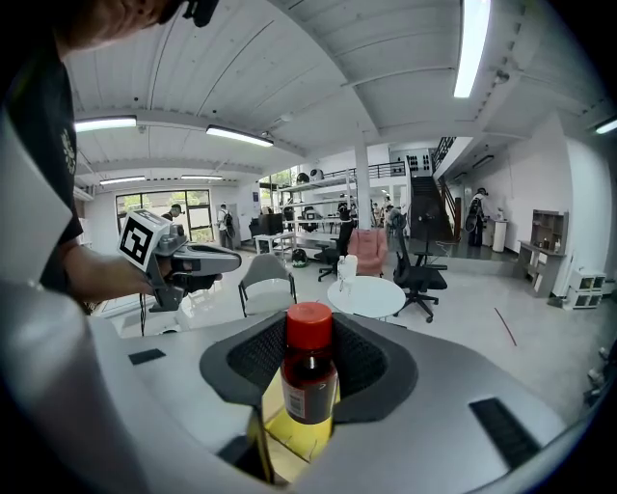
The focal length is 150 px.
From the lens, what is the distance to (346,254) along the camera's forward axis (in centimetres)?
235.0

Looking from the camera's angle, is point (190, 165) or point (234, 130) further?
point (190, 165)

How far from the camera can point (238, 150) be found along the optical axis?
307.7 cm

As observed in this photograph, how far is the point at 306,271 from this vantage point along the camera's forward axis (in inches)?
117.94

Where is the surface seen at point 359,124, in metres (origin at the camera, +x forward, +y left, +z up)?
(2.316, -0.988, 2.312)

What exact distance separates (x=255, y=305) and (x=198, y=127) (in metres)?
2.679

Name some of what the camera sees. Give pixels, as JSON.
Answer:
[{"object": "small bottle", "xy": [309, 374]}]

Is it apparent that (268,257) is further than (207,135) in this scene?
No

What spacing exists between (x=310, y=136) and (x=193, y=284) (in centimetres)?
359.0

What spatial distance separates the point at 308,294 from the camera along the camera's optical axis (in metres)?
2.153

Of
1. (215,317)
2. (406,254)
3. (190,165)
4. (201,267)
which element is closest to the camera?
(201,267)

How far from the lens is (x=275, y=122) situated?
84.43 inches

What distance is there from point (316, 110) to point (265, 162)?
9.093 feet

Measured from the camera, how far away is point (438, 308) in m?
1.406

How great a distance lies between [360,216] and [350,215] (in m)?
0.921

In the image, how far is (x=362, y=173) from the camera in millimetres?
2829

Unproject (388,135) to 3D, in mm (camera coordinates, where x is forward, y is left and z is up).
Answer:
(2330, -1619, 2166)

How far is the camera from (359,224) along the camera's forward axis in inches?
122.09
